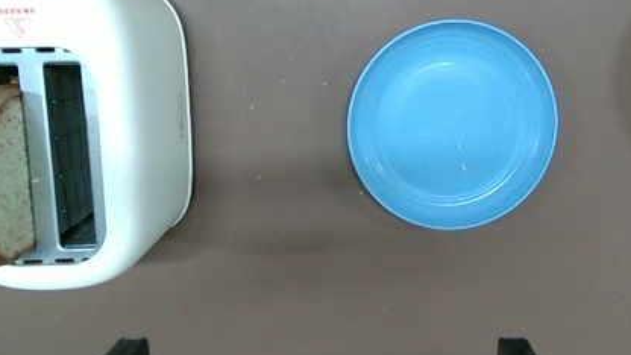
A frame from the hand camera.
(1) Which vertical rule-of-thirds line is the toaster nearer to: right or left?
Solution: left
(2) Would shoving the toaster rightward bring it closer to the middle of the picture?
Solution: yes
